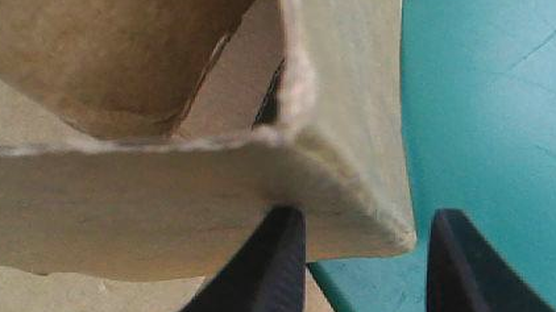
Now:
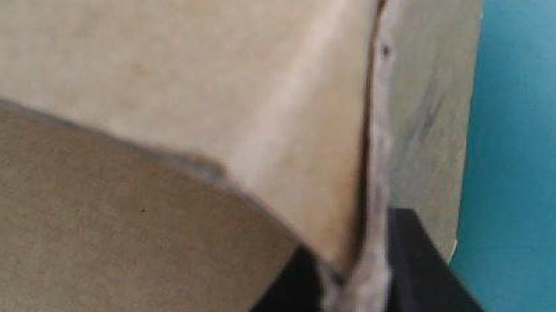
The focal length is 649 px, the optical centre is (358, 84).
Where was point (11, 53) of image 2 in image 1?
out of view
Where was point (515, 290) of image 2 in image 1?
[471, 115]
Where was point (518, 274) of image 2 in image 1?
[478, 99]
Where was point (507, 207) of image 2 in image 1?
[484, 28]
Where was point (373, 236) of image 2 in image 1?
moved
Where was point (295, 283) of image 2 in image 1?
on the gripper
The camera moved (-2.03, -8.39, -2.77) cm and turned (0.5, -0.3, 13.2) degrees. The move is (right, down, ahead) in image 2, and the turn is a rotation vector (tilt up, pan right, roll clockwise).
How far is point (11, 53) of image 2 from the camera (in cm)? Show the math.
Match in image 1: out of view, so can't triangulate
Depth by eye ≈ 7.2 cm
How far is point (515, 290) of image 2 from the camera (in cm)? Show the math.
Match in image 1: (471, 115)
Lens distortion: small
Without the rotation = (471, 115) rotated by (-0.5, 0.3, -13.2) degrees = (479, 94)
Disparity in y = 94 − 290 = -196 px
Pixels from centre = 94 − 84 = 10 px
Depth = (focal length × move down − pixels from centre × move ahead) ÷ disparity = (649 × (-8.39) − 10 × (-2.77)) ÷ (-196) = (-5445.11 − (-27.7)) ÷ (-196) = -5417.41 ÷ (-196) = 27.6 cm
